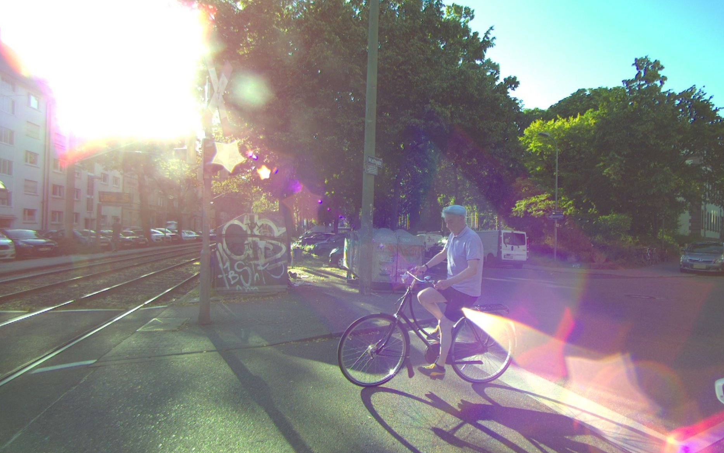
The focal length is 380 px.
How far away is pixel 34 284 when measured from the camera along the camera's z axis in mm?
10611

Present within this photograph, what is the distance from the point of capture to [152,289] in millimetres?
10652

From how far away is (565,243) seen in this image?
21.8 m

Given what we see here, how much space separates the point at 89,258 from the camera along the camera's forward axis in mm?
16740

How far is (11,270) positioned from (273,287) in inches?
362

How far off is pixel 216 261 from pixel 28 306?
333 cm

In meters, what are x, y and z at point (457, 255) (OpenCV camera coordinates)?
(1.01, 0.29, 4.04)

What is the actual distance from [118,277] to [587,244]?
22778 mm

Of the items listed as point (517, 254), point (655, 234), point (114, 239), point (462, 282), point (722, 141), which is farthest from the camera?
point (655, 234)

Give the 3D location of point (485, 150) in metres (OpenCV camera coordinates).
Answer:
(5.39, -3.21, 16.77)

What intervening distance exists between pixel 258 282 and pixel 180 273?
677cm

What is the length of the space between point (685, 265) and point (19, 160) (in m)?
53.4

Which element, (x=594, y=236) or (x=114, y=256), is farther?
(x=594, y=236)

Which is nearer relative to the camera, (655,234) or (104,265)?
(104,265)

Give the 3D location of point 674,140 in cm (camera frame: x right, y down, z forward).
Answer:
(2358, -622, 2887)

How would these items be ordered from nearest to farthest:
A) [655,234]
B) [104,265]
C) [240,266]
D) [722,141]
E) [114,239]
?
[240,266] → [104,265] → [114,239] → [722,141] → [655,234]

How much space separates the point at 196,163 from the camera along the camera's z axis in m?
6.06

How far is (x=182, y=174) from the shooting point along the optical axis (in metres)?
42.7

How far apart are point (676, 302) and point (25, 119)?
2017 inches

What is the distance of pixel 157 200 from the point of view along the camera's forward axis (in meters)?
71.2

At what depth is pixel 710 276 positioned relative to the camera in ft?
54.5

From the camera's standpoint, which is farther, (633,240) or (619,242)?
(633,240)

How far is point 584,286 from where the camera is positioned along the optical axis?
11.6 metres
